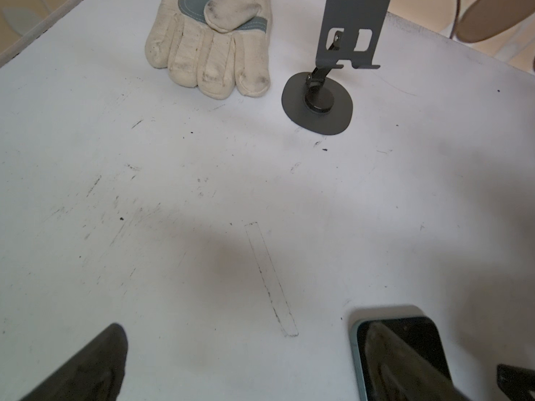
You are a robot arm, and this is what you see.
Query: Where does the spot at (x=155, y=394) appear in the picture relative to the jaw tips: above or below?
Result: Below.
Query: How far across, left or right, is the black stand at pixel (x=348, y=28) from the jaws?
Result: Right: 88 mm.
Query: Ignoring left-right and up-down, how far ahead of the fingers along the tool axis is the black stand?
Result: 188 mm.
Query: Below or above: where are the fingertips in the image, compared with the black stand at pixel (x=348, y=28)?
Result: Below.
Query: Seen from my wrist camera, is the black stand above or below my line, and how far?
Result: Up: 117 mm.
